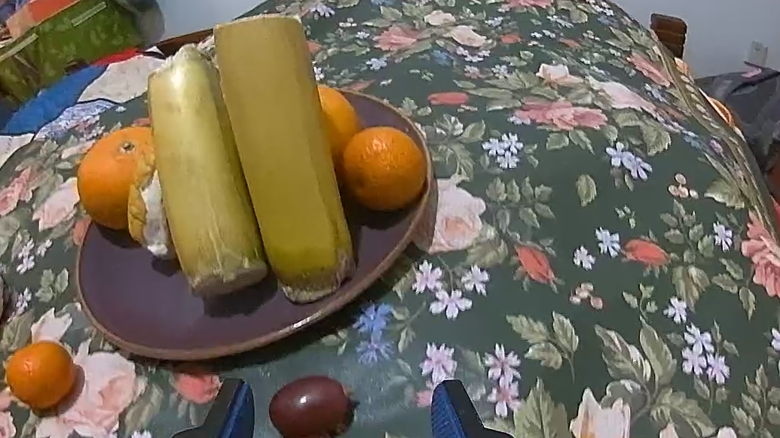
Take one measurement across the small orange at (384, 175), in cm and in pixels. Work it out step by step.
Physical span ≈ 3.6 cm
Endpoints: (384, 126), (384, 211)
Span in pixels = 211 - 126 = 85 px
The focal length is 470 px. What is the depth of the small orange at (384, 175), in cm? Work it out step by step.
Depth = focal length * physical span / span in pixels = 470 * 3.6 / 85 = 19.9 cm
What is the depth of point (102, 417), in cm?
17.0
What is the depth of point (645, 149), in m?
0.219
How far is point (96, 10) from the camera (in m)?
1.283
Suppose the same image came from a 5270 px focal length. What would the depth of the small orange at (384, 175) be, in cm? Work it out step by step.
Depth = focal length * physical span / span in pixels = 5270 * 3.6 / 85 = 223.2 cm
